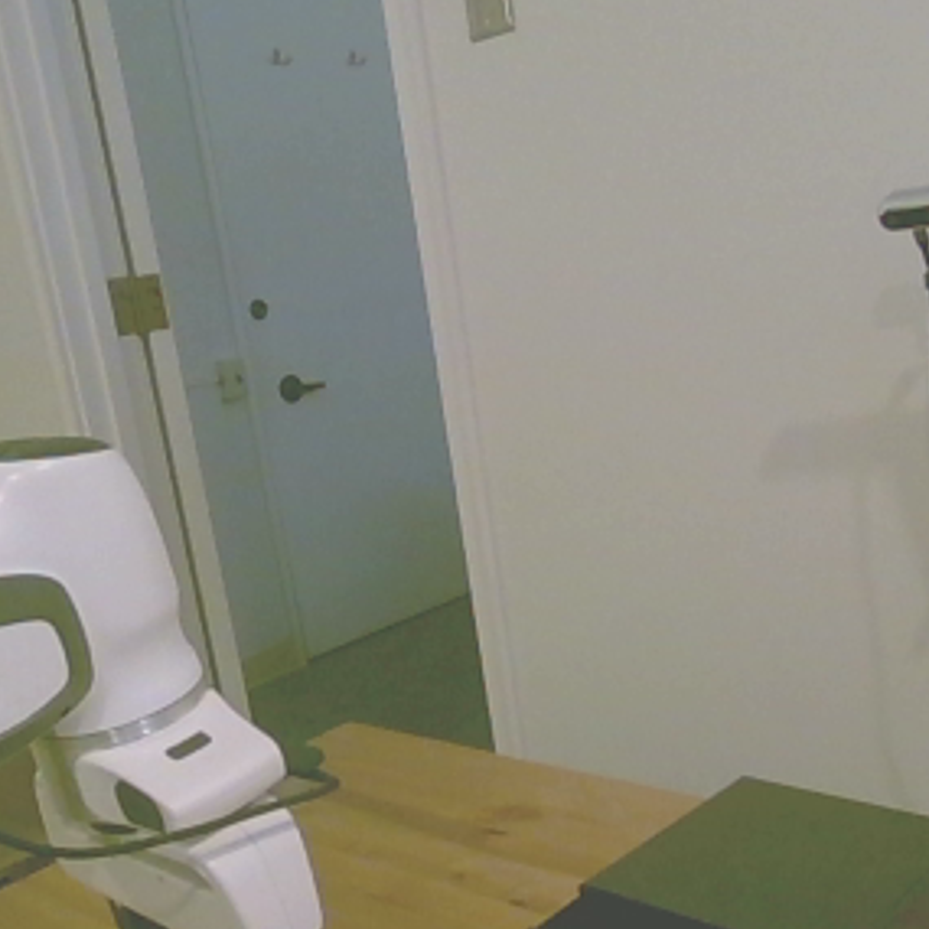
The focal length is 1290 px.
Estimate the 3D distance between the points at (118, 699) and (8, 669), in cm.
6.9
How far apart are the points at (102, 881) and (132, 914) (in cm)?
2.5
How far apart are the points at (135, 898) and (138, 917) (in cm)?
3.9
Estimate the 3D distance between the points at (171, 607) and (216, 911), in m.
0.145
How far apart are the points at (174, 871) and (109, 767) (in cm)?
6.9
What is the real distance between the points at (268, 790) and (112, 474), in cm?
16.2
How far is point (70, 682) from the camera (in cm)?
55.1
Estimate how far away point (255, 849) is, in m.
0.587
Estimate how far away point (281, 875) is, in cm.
59.4
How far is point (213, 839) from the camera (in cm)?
58.0
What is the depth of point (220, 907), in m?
0.603
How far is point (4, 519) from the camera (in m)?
0.548
